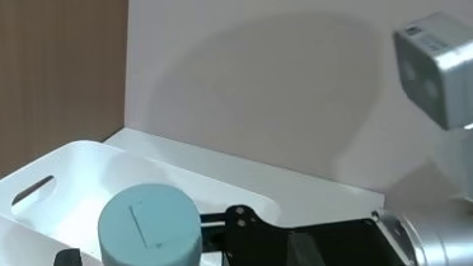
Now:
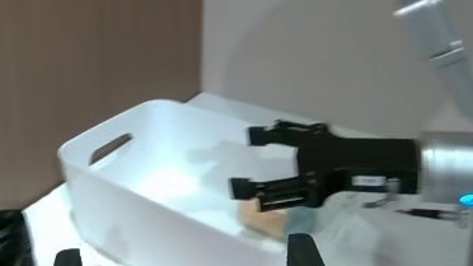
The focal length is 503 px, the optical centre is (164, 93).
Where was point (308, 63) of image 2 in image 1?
[227, 101]
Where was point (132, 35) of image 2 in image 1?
[56, 72]
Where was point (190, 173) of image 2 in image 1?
hidden
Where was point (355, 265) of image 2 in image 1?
out of view
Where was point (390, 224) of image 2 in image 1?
hidden
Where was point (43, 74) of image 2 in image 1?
out of view
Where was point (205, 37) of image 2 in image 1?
[128, 73]
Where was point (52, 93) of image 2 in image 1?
out of view
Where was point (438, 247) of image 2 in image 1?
out of view
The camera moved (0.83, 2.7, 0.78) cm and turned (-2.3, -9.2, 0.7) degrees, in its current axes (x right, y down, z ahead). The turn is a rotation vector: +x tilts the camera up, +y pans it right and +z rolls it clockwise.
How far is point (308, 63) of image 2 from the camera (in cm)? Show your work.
Match in image 1: (227, 101)
Lens distortion: small
Without the rotation = (227, 101) rotated by (2.3, 9.2, -0.7) degrees = (311, 79)
Shift in y = 79 - 63 = 16 px
Pixels from centre = 79 - 93 = -14 px
Depth = (focal length × move down - pixels from centre × move ahead) / shift = (503 × 2.7 - (-14) × 0.78) / 16 = (1358.1 - (-10.92)) / 16 = 1369.02 / 16 = 85.6 cm
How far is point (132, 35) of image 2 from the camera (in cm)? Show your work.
Match in image 1: (56, 72)
Lens distortion: small
Without the rotation = (56, 72) rotated by (2.3, 9.2, -0.7) degrees = (138, 53)
Shift in y = 53 - 35 = 18 px
Pixels from centre = 53 - 93 = -40 px
Depth = (focal length × move down - pixels from centre × move ahead) / shift = (503 × 2.7 - (-40) × 0.78) / 18 = (1358.1 - (-31.2)) / 18 = 1389.3 / 18 = 77.2 cm
